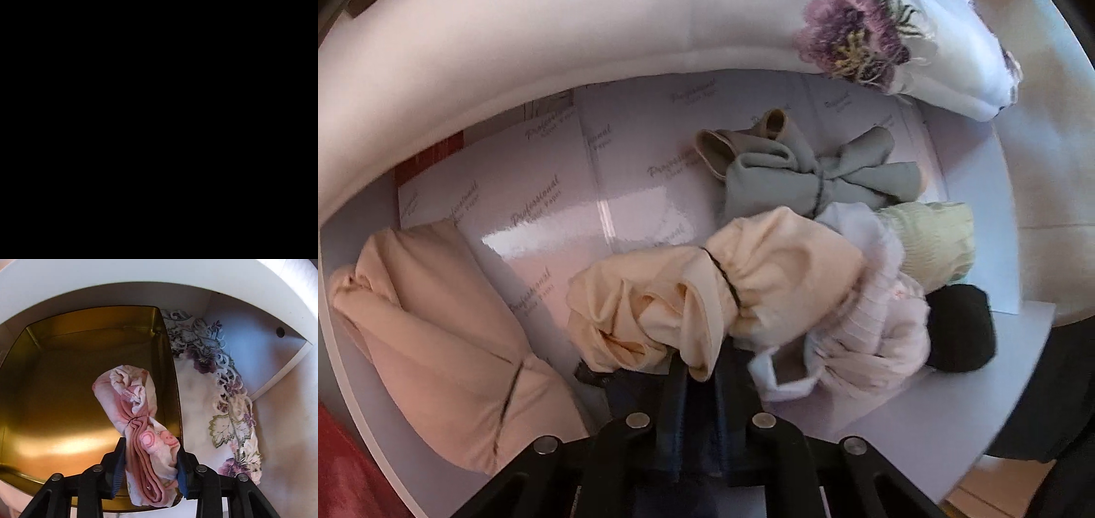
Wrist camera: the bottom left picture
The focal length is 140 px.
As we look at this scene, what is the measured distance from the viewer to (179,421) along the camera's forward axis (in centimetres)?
14.1

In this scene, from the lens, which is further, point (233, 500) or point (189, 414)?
point (189, 414)

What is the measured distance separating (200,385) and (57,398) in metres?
0.23

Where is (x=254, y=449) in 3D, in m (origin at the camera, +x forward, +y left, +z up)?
(0.169, -0.153, -0.090)

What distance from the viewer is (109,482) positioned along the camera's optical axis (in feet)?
0.20

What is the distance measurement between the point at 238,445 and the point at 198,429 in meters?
0.07

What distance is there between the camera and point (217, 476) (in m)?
0.07

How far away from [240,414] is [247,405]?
25 mm

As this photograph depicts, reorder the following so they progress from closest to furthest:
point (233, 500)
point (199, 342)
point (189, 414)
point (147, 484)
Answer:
point (233, 500) < point (147, 484) < point (189, 414) < point (199, 342)

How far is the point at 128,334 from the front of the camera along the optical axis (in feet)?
0.84

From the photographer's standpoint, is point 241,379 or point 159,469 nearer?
point 159,469

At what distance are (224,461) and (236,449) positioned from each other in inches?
1.00

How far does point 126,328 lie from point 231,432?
0.26 m

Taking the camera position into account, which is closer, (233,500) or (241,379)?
(233,500)

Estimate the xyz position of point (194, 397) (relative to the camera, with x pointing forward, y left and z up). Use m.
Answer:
(0.203, -0.052, -0.012)

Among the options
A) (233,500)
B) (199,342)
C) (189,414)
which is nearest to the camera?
(233,500)

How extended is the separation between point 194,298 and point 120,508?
1.283 ft

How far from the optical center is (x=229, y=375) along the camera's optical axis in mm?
227

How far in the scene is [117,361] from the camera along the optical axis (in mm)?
227

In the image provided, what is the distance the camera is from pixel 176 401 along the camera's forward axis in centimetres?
15.1

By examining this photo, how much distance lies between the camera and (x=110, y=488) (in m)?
0.06

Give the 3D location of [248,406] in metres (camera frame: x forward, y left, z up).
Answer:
(0.205, -0.152, -0.026)

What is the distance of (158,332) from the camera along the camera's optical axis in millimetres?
243
